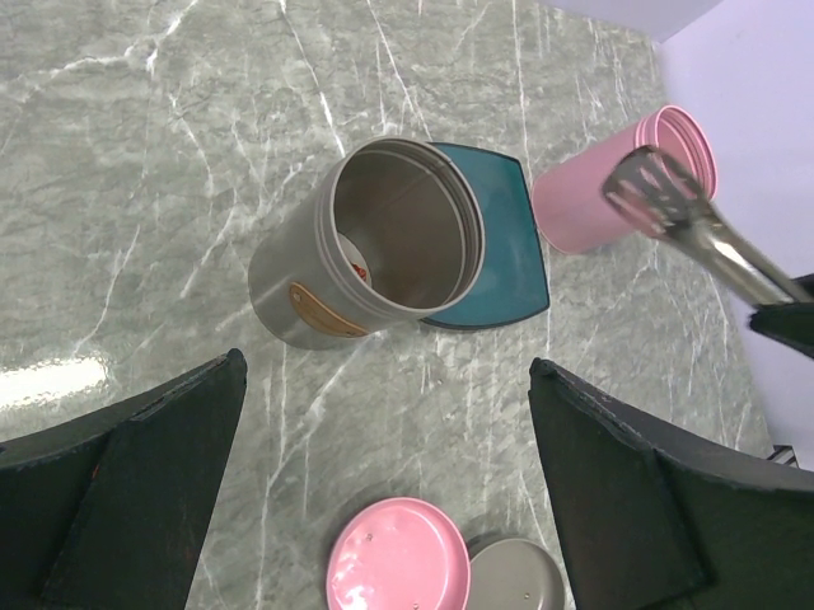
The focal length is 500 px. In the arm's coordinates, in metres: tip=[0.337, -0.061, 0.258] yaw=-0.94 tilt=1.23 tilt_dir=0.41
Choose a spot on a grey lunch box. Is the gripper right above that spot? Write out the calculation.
Grey lunch box: at (299, 286)
Going straight down, the gripper lands at: (216, 416)
Offset right in the image ~ 0.021 m
Offset up in the image ~ 0.073 m
Image right, in the arm's axes = (cos(yaw), sin(yaw)) = (cos(-0.94), sin(-0.94)) = (0.590, -0.808)
Image up, in the arm's axes = (-sin(yaw), cos(yaw)) = (0.808, 0.590)
Move = offset right * image right + offset up * image up = 0.021 * (0.590, -0.808) + 0.073 * (0.808, 0.590) = (0.071, 0.026) m
New position = tip + move = (0.337, -0.061) + (0.071, 0.026) = (0.408, -0.035) m
Distance to move = sqrt(0.071**2 + 0.026**2) = 0.076 m
Lined up (within 0.02 m)? 0.076 >= 0.02, so no
